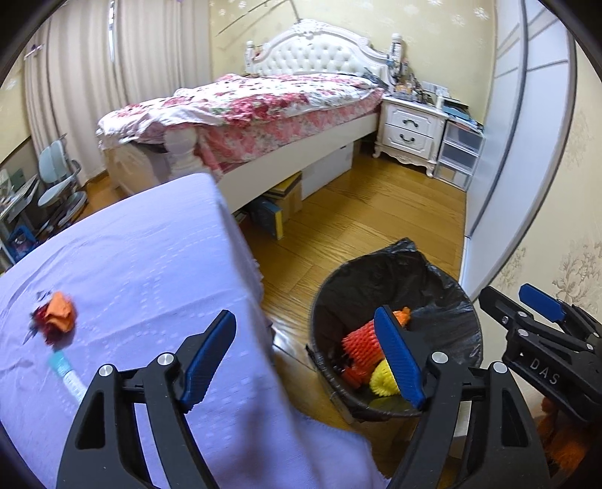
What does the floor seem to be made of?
It looks like glossy wooden boards.
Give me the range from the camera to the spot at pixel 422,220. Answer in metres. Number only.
1.22
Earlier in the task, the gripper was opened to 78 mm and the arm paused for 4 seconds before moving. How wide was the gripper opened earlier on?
It was opened to 78 mm.
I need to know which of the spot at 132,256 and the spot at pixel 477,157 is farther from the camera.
spot at pixel 477,157
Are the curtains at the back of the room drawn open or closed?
They look closed.
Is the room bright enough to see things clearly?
Yes, the room is well lit and most things are easy to make out.
